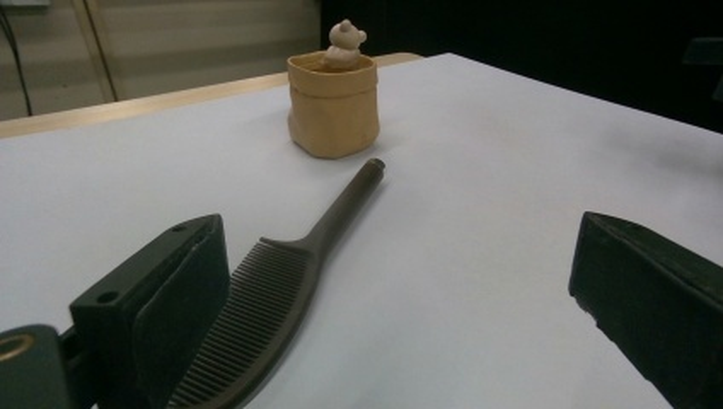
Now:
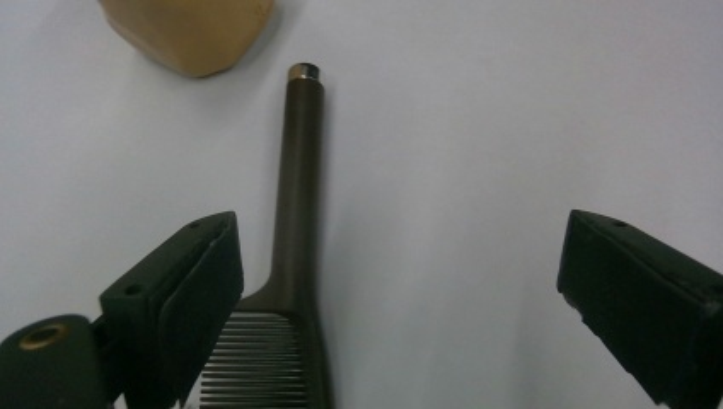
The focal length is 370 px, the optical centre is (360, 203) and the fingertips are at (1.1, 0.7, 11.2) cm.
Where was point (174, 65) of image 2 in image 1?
[307, 145]
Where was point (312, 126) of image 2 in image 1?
[367, 184]
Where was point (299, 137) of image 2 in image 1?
[357, 184]
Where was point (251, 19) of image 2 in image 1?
[358, 138]
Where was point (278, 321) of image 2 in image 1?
[299, 256]
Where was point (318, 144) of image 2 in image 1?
[366, 193]
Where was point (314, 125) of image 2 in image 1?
[369, 184]
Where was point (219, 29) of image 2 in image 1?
[340, 132]
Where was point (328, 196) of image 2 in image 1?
[360, 224]
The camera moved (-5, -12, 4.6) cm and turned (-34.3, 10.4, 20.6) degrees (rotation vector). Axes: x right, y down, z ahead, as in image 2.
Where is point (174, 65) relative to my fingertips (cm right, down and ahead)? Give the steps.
In image 1: (307, 145)
Lens distortion: small
With the camera's turn undone = (307, 145) rotated by (34.3, -10.4, -20.6) degrees = (129, -99)
Parallax in y = -99 - 65 = -164 px
Pixels from centre = -99 - 203 = -302 px
Depth = (focal length × move down - pixels from centre × move ahead) / parallax = (370 × (-12) - (-302) × 4.6) / (-164) = (-4440 - (-1389.2)) / (-164) = -3050.8 / (-164) = 18.6 cm
Right of the camera = (x - centre x) × depth / focal length = (174 - 360) × 18.6 / 370 = -9.4 cm
Down from the camera = (y - centre y) × depth / focal length = (65 - 203) × 18.6 / 370 = -6.9 cm
Offset = (right, down, depth) - fingertips = (-9.4, -6.9, 18.6) - (1.1, 0.7, 11.2) = (-10.5, -7.6, 7.4) cm
Between the fingers? no
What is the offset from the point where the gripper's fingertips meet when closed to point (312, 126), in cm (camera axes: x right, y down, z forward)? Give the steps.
In image 1: (367, 184)
Lens distortion: small
With the camera's turn undone = (367, 184) rotated by (34.3, -10.4, -20.6) degrees = (234, -63)
Parallax in y = -63 - 126 = -189 px
Pixels from centre = -63 - 203 = -266 px
Depth = (focal length × move down - pixels from centre × move ahead) / parallax = (370 × (-12) - (-266) × 4.6) / (-189) = (-4440 - (-1223.6)) / (-189) = -3216.4 / (-189) = 17.0 cm
Right of the camera = (x - centre x) × depth / focal length = (312 - 360) × 17.0 / 370 = -2.2 cm
Down from the camera = (y - centre y) × depth / focal length = (126 - 203) × 17.0 / 370 = -3.5 cm
Offset = (right, down, depth) - fingertips = (-2.2, -3.5, 17.0) - (1.1, 0.7, 11.2) = (-3.3, -4.2, 5.8) cm
Between the fingers? no
